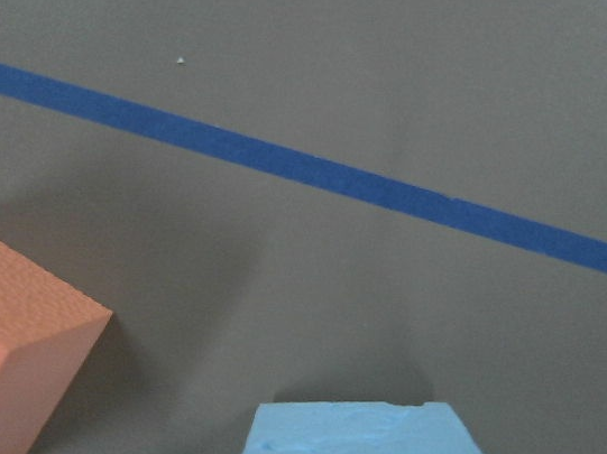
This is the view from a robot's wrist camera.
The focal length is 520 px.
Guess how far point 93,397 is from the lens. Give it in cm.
approx. 17.6 cm
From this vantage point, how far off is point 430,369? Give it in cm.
approx. 17.5 cm
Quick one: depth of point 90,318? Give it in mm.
approx. 161 mm
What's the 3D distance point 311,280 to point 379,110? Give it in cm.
approx. 6.2 cm
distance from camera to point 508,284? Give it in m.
approx. 0.174 m
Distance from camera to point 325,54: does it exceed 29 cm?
nope
